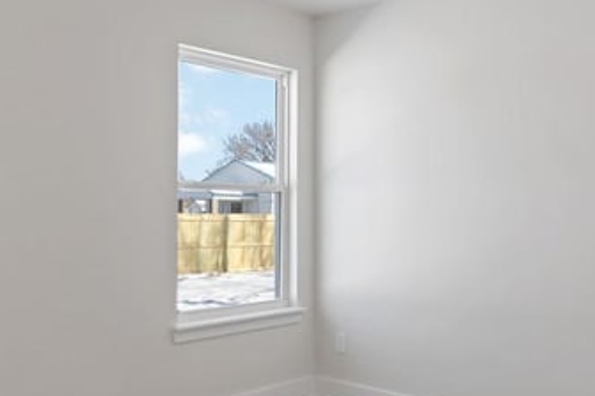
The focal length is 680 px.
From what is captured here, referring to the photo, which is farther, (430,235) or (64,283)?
(430,235)

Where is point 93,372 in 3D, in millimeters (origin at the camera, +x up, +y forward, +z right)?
(-869, 3404, -1010)

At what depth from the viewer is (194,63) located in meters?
3.99

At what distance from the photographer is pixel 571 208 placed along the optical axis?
333cm

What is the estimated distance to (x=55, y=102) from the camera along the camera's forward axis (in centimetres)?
329

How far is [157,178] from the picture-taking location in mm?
3699

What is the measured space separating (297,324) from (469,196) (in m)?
1.45

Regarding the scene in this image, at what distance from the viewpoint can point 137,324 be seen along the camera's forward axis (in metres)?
3.58

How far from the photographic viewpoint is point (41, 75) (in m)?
3.25

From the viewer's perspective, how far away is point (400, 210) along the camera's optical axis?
408cm

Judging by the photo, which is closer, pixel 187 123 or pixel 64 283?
pixel 64 283

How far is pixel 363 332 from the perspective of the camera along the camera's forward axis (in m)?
4.26

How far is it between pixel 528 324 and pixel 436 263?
2.14 ft

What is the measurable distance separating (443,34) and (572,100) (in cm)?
89

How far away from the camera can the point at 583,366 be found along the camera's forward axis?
129 inches

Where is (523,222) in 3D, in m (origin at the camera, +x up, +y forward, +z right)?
(-0.13, 3.52, 1.20)

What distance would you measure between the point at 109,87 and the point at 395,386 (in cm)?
236

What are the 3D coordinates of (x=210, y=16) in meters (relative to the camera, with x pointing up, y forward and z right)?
(1.02, 3.94, -0.49)

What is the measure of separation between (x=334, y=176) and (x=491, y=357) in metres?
1.55

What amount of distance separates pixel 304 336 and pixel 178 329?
1039 mm

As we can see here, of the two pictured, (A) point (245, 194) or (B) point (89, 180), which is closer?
(B) point (89, 180)
